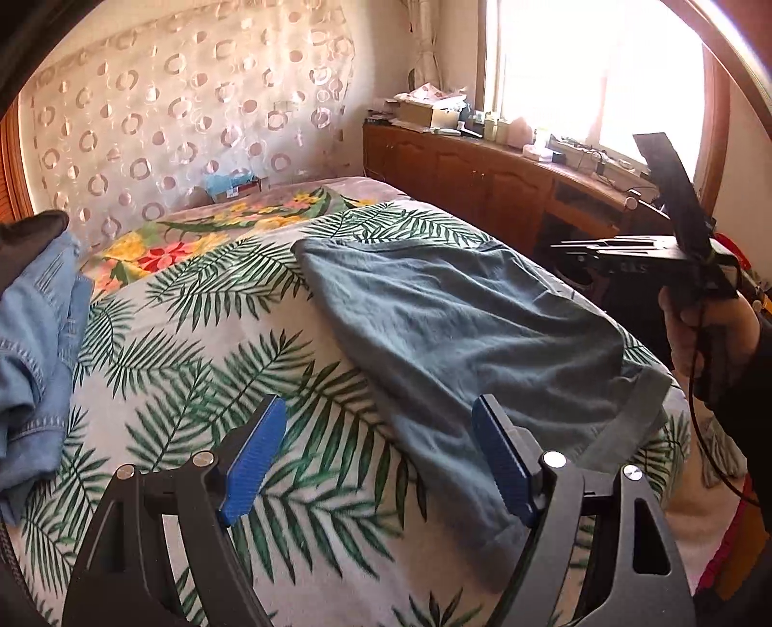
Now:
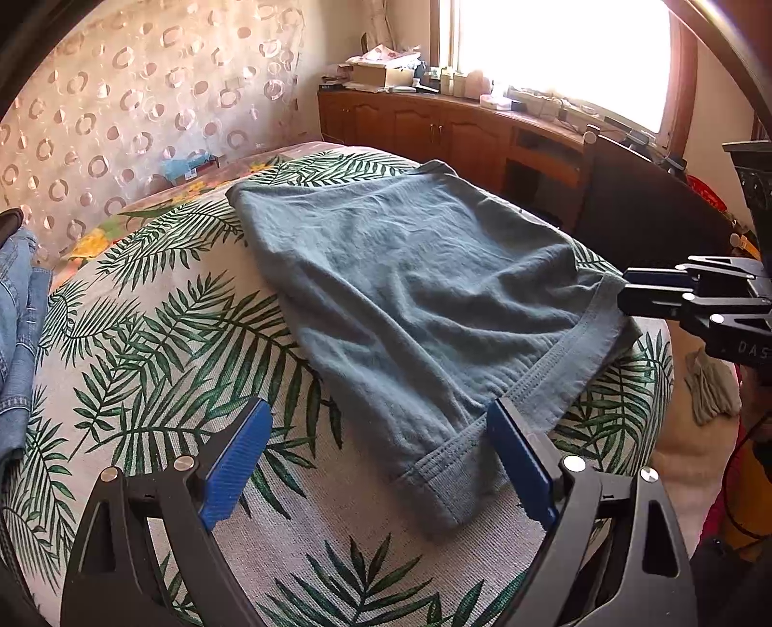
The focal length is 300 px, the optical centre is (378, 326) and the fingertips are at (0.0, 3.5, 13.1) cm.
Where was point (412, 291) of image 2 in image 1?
[487, 381]
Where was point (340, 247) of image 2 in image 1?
[417, 329]
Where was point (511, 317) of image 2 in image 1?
[567, 408]
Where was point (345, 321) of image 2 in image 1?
[429, 410]
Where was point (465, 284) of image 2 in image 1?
[531, 375]
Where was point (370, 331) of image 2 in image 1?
[456, 423]
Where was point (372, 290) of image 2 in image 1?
[451, 380]
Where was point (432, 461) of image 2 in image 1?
[508, 534]
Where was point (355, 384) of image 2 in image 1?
[445, 470]
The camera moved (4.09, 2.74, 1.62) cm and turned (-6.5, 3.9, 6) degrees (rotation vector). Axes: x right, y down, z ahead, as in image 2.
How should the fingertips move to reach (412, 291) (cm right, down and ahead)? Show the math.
In image 1: (487, 381)
Lens distortion: too large to triangulate
Depth by eye ≈ 16.6 cm
Right of the camera = (x − centre x) × depth ÷ focal length = (412 − 378) × 16.6 ÷ 300 = 1.9 cm
Down from the camera = (y − centre y) × depth ÷ focal length = (291 − 326) × 16.6 ÷ 300 = -1.9 cm
From the fingertips = (right, down, depth) − fingertips = (1.9, -1.9, 16.6) − (0.0, 3.5, 13.1) = (1.9, -5.4, 3.5) cm
Would closing now pinch that exact spot? no
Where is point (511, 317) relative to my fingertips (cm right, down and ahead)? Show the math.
In image 1: (567, 408)
Lens distortion: too large to triangulate
Depth by eye ≈ 15.1 cm
Right of the camera ≈ 7.2 cm
Down from the camera ≈ -0.5 cm
From the fingertips = (right, down, depth) − fingertips = (7.2, -0.5, 15.1) − (0.0, 3.5, 13.1) = (7.2, -4.0, 2.0) cm
Would closing now pinch that exact spot? no
